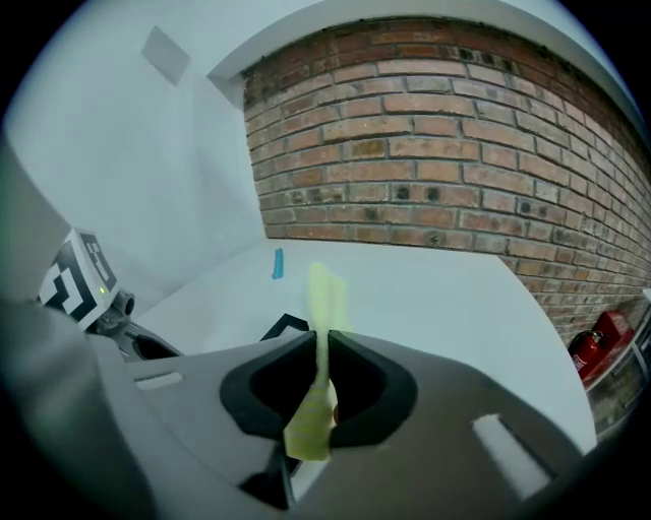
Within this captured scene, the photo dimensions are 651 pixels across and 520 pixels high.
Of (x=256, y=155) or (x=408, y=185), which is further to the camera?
(x=256, y=155)

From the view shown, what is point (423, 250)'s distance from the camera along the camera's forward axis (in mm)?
369

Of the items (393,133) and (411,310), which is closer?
(411,310)

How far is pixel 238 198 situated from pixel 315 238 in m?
0.312

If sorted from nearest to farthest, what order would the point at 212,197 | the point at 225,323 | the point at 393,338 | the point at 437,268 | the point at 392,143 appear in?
1. the point at 393,338
2. the point at 225,323
3. the point at 437,268
4. the point at 392,143
5. the point at 212,197

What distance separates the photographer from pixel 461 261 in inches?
11.63

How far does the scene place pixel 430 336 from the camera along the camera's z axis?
15.7cm

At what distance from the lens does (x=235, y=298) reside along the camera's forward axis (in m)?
0.273

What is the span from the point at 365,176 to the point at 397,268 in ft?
0.835

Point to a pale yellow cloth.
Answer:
(327, 295)

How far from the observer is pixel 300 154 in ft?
1.353

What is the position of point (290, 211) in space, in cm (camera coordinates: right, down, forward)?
(-11.7, -15.7, 51.2)

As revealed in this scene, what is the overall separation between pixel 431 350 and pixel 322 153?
493 millimetres

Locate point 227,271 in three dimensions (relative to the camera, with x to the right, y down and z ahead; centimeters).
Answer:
(-26.9, 4.2, 38.2)

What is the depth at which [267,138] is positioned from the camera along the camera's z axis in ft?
1.393

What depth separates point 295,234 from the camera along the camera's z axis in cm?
54.4

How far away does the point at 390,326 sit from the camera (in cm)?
18.5

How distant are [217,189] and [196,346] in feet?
1.488
